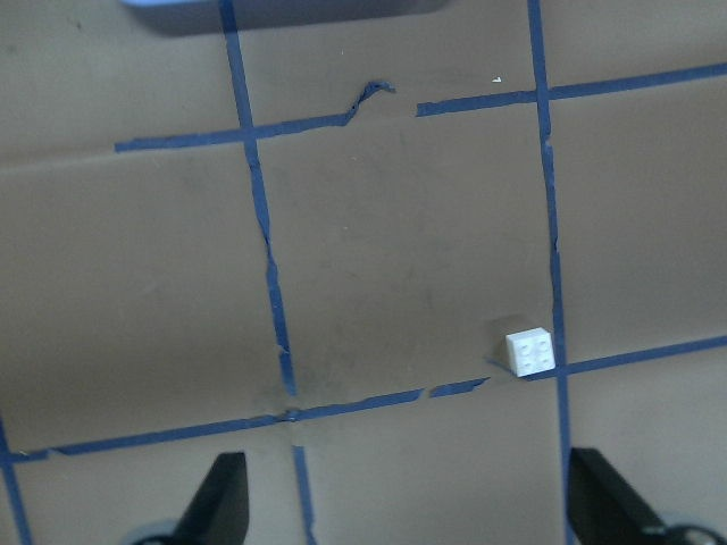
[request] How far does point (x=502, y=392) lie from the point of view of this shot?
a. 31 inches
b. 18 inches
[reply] b
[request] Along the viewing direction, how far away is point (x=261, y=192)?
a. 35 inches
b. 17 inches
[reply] b
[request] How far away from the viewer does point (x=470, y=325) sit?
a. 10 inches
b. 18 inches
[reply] b
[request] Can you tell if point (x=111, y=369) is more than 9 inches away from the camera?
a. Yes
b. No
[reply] a
